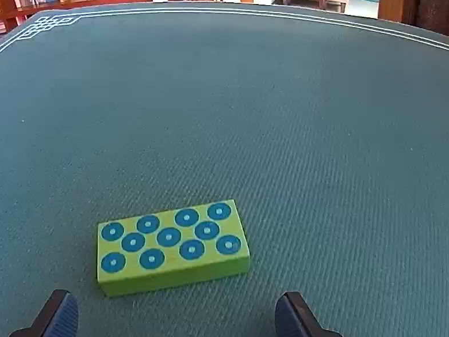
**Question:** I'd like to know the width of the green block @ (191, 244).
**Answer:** 32mm.

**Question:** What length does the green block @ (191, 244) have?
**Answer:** 61mm.

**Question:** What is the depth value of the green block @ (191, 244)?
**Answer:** 142mm.

